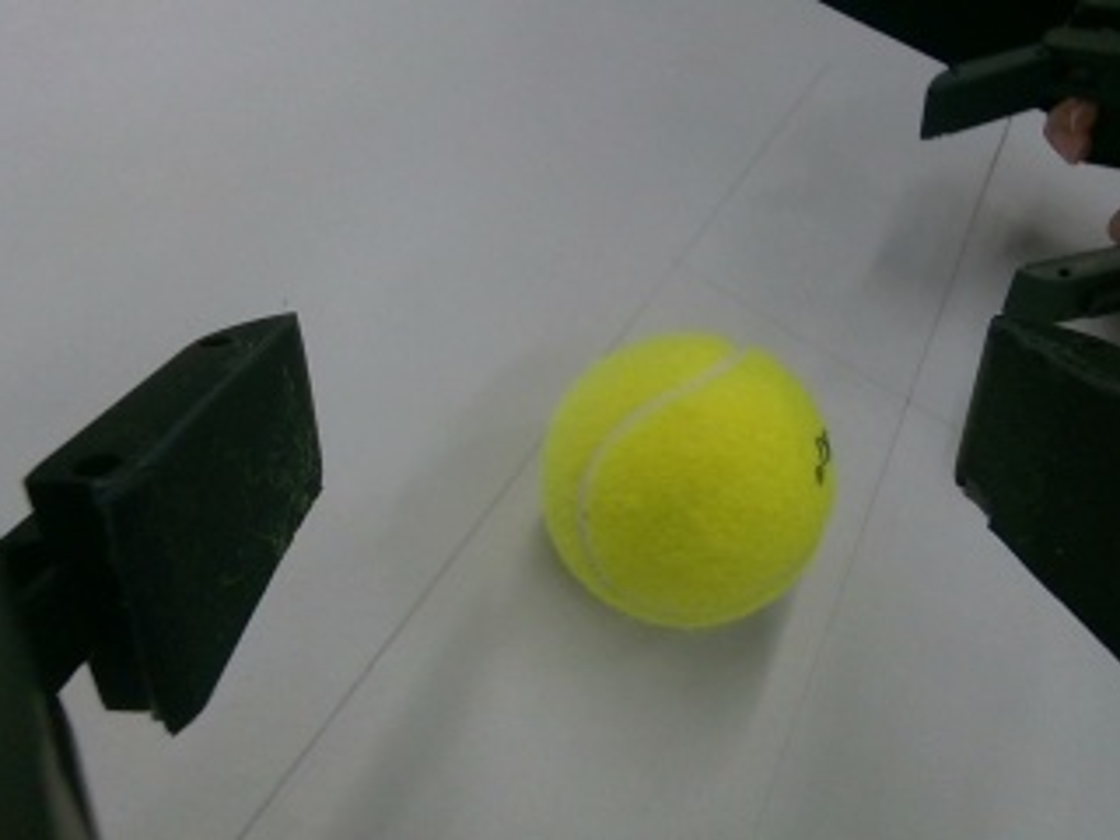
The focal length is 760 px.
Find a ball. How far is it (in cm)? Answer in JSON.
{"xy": [691, 477], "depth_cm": 14.4}
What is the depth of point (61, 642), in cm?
6.3
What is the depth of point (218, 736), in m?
0.15
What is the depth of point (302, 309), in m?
0.21
